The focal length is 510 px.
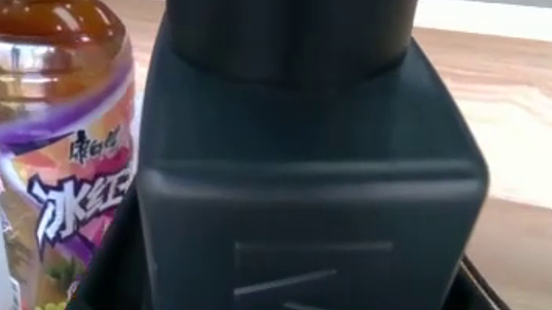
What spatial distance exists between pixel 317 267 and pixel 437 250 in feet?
0.044

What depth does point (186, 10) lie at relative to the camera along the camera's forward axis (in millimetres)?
63

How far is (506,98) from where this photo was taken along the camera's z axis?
0.462m

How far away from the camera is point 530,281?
39.0cm

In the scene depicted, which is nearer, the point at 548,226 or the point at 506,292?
the point at 506,292

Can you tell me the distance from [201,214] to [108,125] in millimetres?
155

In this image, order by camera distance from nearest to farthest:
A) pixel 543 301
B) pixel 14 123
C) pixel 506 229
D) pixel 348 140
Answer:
pixel 348 140 < pixel 14 123 < pixel 543 301 < pixel 506 229

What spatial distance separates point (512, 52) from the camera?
44.7 cm

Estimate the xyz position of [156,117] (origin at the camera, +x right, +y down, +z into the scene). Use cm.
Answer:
(-1.4, -0.4, 5.8)

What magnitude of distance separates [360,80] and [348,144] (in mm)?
12

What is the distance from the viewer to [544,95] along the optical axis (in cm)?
45.3

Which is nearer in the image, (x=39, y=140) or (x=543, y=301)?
(x=39, y=140)

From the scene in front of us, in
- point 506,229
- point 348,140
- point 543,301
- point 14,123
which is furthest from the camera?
point 506,229

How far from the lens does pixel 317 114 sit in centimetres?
6.0

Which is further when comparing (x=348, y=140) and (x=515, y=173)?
(x=515, y=173)

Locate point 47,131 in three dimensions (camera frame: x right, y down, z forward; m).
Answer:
(-0.083, -0.009, 0.181)

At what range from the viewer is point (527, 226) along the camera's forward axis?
45.9cm

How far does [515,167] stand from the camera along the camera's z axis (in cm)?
48.1

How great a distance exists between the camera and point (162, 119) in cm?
5.7

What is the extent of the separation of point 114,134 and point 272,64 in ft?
0.501

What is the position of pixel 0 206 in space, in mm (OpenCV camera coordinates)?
(-114, 21, 202)

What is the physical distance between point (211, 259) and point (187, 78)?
0.074ft
